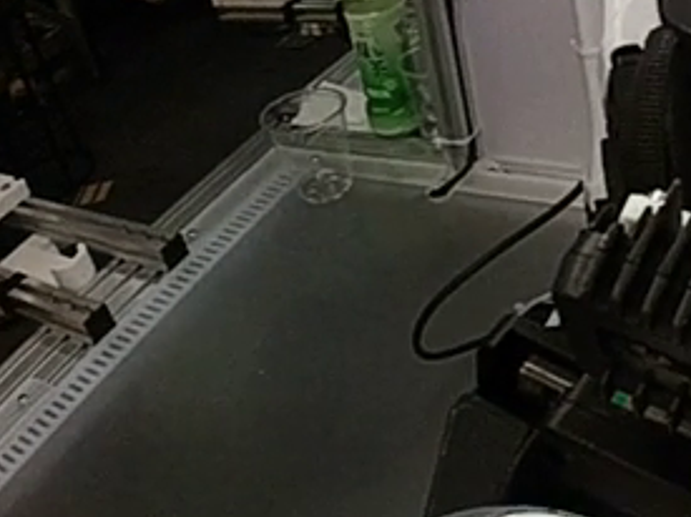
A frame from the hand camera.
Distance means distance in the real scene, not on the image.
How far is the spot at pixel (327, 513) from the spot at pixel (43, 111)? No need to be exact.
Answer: Around 258 cm.
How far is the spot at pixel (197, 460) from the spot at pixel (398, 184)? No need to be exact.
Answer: Around 36 cm.
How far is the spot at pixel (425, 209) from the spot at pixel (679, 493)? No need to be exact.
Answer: Around 65 cm.
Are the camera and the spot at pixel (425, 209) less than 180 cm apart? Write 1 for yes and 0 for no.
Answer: 1
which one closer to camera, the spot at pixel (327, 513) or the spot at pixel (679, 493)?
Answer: The spot at pixel (679, 493).
